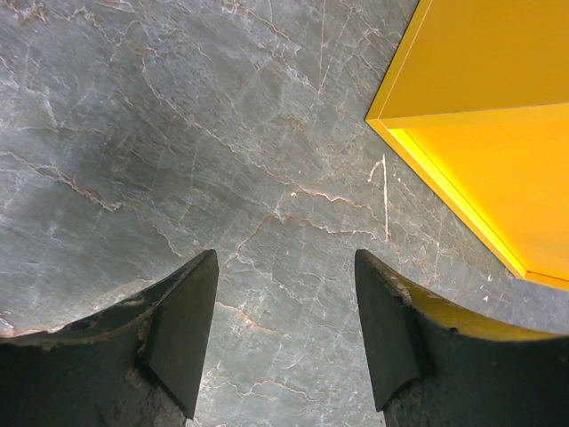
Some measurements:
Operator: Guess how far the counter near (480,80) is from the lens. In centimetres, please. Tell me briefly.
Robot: Depth: 18.7 centimeters.
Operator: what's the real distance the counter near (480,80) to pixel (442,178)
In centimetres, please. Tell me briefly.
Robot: Estimated: 11.0 centimeters.
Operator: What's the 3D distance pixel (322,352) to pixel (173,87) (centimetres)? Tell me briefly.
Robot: Just about 20.0 centimeters.
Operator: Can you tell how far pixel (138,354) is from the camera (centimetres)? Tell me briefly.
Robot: 7.3 centimeters.
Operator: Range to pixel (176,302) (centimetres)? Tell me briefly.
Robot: 9.7 centimeters.
